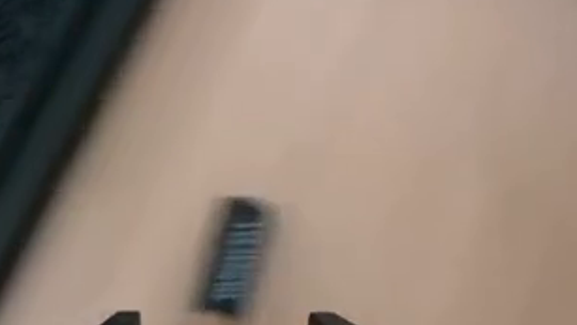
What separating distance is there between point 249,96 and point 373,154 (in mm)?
38

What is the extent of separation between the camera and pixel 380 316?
0.523 ft

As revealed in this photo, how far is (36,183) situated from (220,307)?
0.058 meters

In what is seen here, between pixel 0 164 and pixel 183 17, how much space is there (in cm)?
6.8

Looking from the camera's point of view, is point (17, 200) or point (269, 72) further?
point (269, 72)

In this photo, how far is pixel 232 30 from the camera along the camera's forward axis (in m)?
0.181

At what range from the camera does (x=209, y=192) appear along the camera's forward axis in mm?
166

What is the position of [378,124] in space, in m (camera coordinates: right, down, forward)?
(0.023, -0.010, 0.175)

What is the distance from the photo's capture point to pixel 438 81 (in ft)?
0.590

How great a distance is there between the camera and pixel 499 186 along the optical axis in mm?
172

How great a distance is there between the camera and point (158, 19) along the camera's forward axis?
0.593 feet

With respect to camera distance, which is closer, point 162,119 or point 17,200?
point 17,200

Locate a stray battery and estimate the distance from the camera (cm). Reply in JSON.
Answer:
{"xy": [233, 256], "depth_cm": 14.8}

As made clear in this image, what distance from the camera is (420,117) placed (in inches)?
6.95

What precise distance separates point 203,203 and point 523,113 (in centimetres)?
8.9

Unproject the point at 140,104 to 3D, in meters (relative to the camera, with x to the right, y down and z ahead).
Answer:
(-0.043, -0.017, 0.173)

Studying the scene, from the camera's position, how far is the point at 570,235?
169 millimetres
